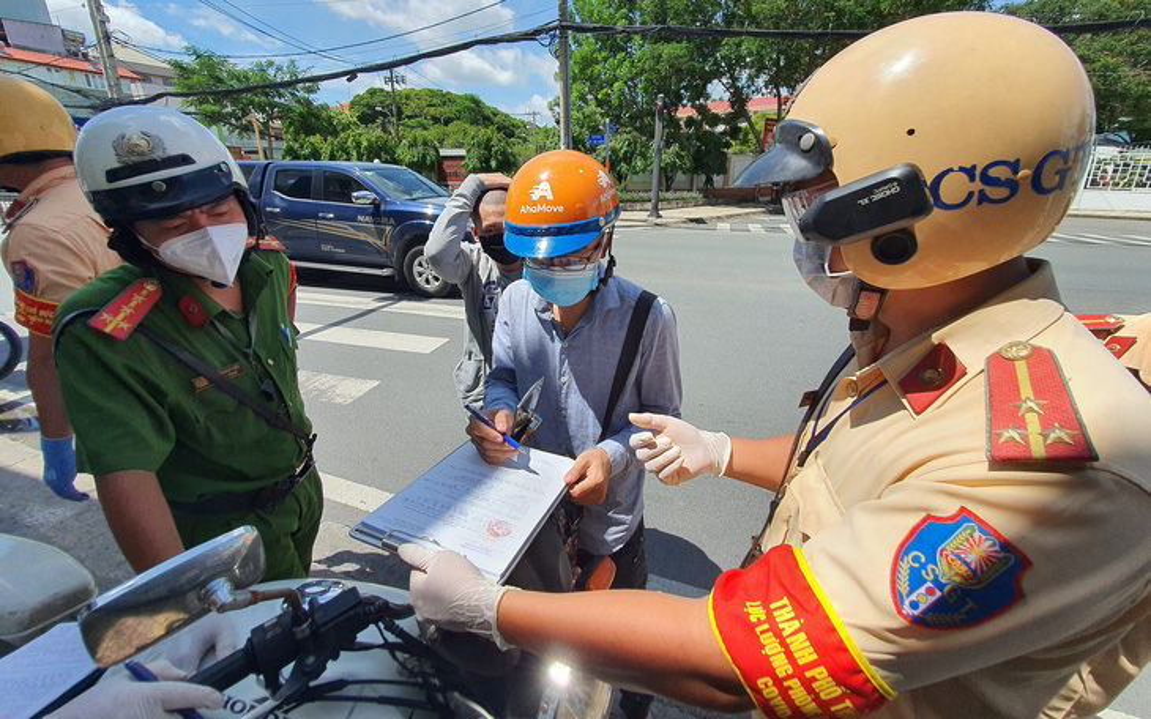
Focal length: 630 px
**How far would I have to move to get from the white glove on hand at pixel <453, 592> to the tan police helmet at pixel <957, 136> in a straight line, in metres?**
Somewhere around 0.607 m.

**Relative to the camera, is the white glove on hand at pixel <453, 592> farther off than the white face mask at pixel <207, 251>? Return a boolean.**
false

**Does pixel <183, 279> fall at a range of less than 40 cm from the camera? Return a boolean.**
false

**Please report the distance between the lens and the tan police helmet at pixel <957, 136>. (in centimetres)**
52.2 cm, roughly.

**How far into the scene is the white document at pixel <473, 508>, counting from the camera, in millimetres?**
Depth: 763 mm.

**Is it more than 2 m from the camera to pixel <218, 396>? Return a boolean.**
false

